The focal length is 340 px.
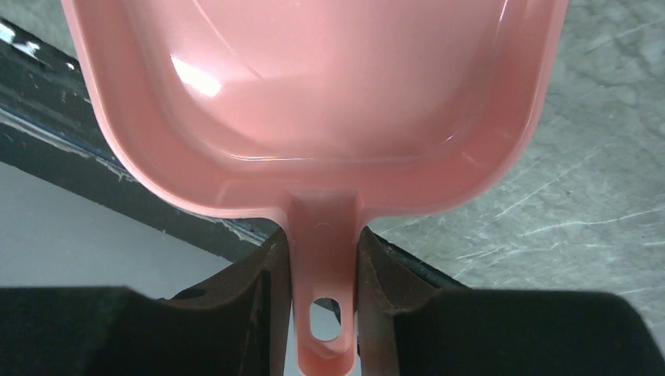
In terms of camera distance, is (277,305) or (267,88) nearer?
(277,305)

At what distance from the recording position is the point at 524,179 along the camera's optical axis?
0.241m

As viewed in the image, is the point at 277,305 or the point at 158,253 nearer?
the point at 277,305

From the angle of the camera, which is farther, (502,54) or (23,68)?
(23,68)

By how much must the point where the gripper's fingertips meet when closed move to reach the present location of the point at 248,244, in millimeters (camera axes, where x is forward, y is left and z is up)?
(156, 75, -34)

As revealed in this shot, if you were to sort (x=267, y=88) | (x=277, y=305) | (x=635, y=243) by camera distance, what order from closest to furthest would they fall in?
(x=277, y=305) → (x=267, y=88) → (x=635, y=243)

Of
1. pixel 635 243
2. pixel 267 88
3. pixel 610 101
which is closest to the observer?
pixel 267 88

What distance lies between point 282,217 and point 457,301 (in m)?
0.089

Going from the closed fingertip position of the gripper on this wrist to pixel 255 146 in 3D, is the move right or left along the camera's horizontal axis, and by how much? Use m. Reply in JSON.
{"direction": "left", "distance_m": 0.027}

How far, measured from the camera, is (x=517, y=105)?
0.109m

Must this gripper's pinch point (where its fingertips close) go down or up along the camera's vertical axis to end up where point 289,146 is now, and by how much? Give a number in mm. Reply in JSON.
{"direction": "up", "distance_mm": 34}

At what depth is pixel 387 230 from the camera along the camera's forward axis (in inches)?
11.35

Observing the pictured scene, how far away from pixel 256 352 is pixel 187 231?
0.251 meters

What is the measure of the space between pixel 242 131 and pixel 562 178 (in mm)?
223

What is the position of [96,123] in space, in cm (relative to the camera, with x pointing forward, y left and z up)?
(23.0, 16.5, 4.3)

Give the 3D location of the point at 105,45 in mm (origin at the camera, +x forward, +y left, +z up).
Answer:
(100, 69, 42)

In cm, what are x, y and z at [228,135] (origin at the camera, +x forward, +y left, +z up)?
(13.0, 4.2, 1.9)

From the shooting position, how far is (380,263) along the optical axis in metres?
0.095

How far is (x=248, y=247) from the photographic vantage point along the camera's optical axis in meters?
0.307

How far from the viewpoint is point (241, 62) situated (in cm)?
11.7

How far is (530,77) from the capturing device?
4.08 inches

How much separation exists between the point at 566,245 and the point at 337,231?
258 mm

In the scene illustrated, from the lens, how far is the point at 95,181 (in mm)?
261

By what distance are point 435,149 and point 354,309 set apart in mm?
70

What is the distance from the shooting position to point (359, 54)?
0.118 metres

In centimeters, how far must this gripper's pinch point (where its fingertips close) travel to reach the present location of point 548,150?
16.7

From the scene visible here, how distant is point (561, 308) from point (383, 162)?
0.105m
